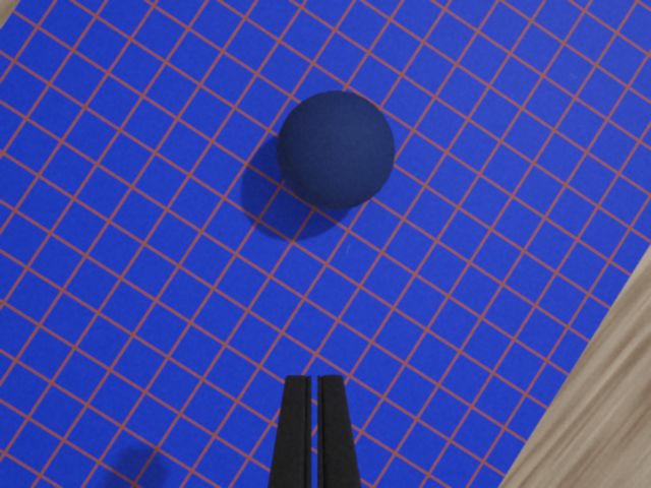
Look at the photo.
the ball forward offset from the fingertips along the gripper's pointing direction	84 millimeters
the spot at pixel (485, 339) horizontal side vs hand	right
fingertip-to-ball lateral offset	right by 7 millimeters
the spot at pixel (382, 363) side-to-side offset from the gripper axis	right by 25 millimeters
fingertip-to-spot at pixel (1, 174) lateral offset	left by 113 millimeters
